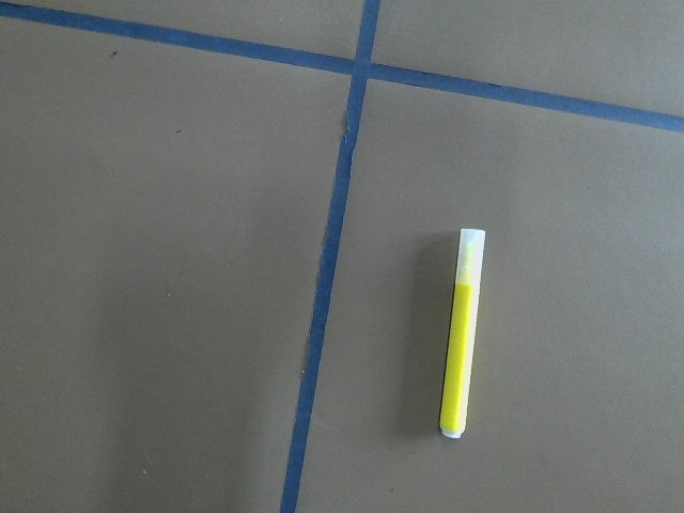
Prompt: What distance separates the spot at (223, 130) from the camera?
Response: 32.2 cm

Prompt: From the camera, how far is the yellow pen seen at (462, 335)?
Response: 31.5 cm

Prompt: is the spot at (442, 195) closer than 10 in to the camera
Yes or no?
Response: No

